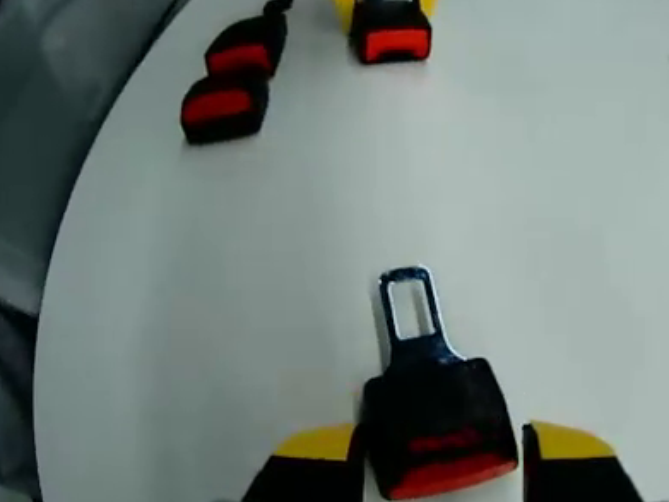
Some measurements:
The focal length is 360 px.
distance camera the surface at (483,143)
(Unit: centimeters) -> Roughly 18.8 cm from the viewpoint.
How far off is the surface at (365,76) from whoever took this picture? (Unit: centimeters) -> Depth: 22.5 cm.
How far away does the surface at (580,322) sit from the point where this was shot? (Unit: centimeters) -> Estimated at 13.5 cm.
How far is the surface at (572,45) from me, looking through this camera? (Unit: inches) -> Looks like 9.4 in.
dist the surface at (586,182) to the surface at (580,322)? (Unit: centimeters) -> They're about 8.8 cm apart.
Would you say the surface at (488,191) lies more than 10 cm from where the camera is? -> yep
